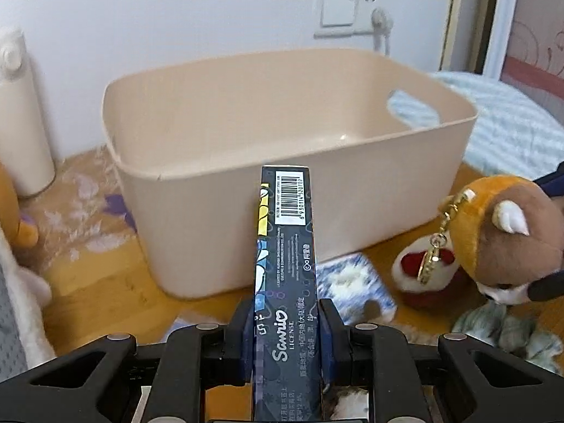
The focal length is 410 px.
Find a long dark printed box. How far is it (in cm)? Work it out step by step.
Pixel: (285, 269)
Endpoints: (254, 294), (316, 294)
Span in the image = 316 - 254 = 62 px
True span: about 2.0 cm
Depth = focal length * true span / span in the image = 410 * 2.0 / 62 = 13.2 cm
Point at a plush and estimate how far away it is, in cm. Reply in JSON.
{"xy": [540, 230], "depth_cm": 17.5}
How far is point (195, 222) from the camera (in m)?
0.238
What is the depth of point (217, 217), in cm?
24.2
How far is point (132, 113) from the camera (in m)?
0.363
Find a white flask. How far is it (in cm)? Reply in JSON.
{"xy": [10, 110], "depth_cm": 32.5}
